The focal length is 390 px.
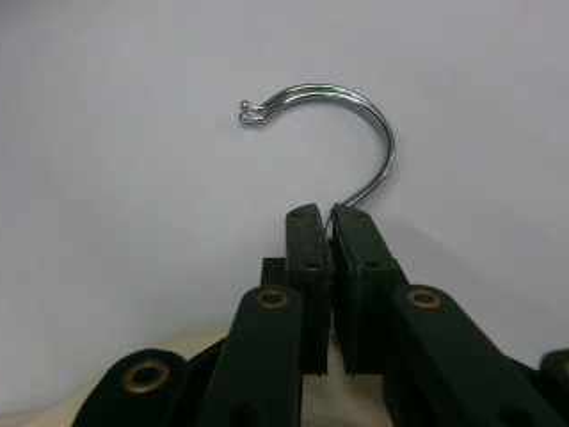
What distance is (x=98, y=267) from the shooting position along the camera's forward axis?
11.8cm

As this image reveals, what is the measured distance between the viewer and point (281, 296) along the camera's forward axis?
0.069 metres

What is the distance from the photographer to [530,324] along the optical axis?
0.097m

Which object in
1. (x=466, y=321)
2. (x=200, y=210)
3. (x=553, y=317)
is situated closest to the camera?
(x=466, y=321)

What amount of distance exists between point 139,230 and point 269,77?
0.071m

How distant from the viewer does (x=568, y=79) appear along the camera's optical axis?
127 mm

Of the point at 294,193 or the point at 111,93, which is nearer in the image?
the point at 294,193

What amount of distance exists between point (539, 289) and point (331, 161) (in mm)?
69

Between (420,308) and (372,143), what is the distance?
2.87 inches

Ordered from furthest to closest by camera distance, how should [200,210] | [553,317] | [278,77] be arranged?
[278,77], [200,210], [553,317]

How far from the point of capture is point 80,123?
0.469 feet

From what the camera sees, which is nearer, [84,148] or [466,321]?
[466,321]

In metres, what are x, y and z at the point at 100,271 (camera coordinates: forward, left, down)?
(0.117, 0.055, 0.017)

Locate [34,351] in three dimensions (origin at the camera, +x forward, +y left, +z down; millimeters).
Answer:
(109, 70, 39)

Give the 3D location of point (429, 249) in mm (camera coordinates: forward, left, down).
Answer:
(108, -41, 10)

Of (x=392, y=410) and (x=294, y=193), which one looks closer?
(x=392, y=410)

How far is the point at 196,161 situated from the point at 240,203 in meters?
0.023

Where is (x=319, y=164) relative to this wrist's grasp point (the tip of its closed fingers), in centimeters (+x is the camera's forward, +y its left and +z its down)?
(1.2, 0.0, -2.2)

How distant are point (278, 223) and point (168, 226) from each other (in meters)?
0.034

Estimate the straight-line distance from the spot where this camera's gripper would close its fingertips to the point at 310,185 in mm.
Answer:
18

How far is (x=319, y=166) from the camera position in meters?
0.124

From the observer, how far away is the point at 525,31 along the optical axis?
138mm

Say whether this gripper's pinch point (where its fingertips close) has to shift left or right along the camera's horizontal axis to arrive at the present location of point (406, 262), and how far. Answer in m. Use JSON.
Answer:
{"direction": "right", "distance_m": 0.023}

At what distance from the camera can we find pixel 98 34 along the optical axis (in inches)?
6.41

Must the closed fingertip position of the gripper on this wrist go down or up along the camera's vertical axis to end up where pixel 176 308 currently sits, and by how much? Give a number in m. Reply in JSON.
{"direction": "down", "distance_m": 0.020}

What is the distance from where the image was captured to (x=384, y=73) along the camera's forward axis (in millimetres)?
137

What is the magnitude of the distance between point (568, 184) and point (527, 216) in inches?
0.68
